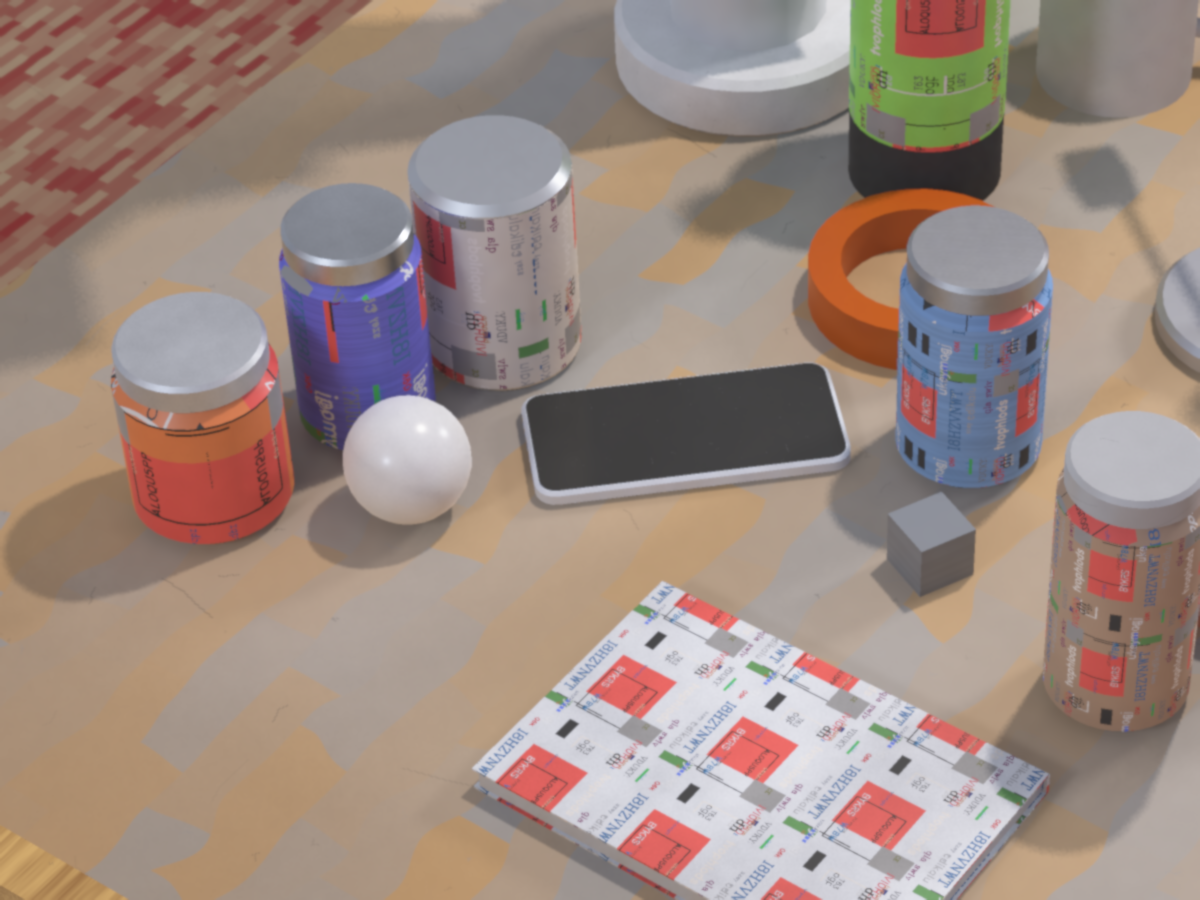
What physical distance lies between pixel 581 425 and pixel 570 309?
0.058 meters

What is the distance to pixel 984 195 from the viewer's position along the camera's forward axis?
63.26 inches

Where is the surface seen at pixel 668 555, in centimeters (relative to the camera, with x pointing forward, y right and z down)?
(143.4, 3.0, 4.6)

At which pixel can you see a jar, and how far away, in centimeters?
(973,346), 139.4 centimeters

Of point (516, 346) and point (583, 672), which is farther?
point (516, 346)

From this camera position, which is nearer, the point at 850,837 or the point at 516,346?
the point at 850,837

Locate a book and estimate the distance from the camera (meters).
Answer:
(754,769), 1.324 meters

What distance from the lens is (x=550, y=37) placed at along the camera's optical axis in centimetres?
172.5

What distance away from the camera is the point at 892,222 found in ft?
5.154

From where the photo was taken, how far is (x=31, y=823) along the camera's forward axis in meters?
1.334

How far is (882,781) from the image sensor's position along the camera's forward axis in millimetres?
1317

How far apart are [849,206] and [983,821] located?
0.381 meters

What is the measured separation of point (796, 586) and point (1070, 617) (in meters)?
0.148

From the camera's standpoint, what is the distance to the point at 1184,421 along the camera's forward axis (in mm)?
1485

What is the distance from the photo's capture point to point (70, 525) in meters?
1.464

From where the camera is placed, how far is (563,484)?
145.8cm

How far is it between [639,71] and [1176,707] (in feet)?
1.590

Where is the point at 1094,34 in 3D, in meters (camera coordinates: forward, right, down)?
(1.624, 0.246, -0.206)

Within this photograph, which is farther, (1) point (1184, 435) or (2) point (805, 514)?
(2) point (805, 514)
